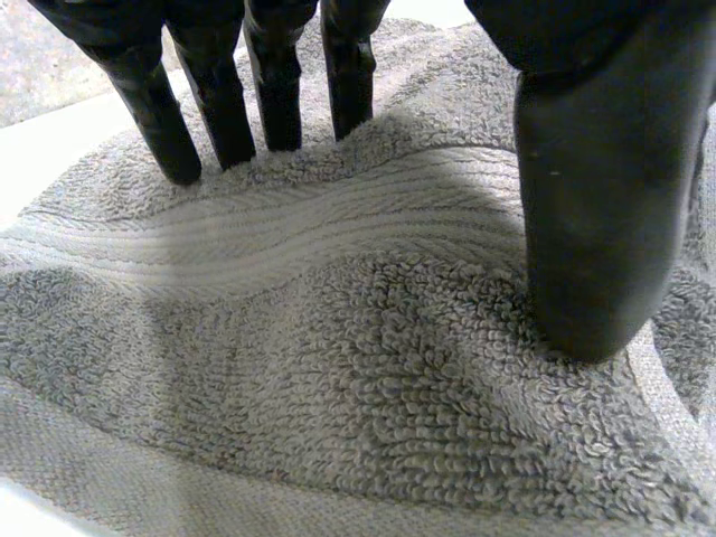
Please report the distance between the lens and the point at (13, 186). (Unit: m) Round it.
0.39
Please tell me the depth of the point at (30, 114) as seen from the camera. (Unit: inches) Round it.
23
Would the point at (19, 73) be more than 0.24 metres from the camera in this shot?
Yes.
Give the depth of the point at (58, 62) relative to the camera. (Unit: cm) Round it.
58
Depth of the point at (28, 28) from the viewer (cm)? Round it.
55
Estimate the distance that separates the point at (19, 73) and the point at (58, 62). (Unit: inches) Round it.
2
